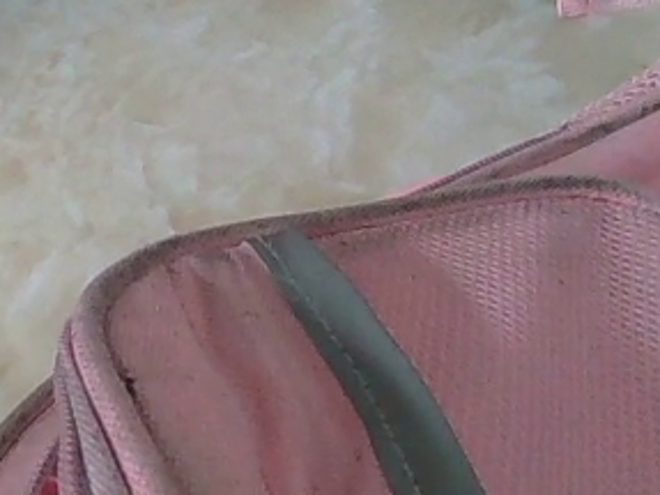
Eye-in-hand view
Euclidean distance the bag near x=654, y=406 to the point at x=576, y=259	1.6 inches
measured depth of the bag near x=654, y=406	8.5 inches
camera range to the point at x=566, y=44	16.2 inches
